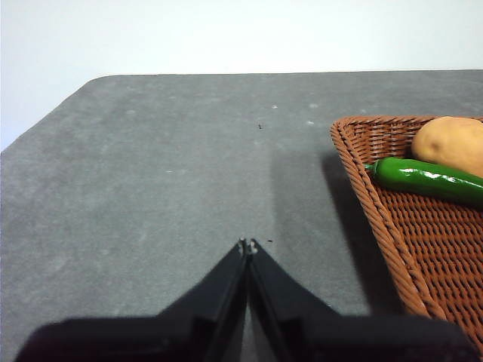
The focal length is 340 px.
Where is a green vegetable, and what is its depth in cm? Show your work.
Position in the image: (406, 175)
Endpoints: (422, 193), (429, 162)
Apparent size = √((429 − 422)² + (193 − 162)²) = 32 px
Physical size ≈ 3.1 cm
Distance from the camera = focal length × physical size / apparent size = 340 × 3.1 / 32 = 32.9 cm
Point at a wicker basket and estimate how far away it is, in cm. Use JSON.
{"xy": [428, 237], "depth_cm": 29.6}
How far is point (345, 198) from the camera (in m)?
0.362
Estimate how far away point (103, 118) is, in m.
0.548
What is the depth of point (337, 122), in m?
0.376
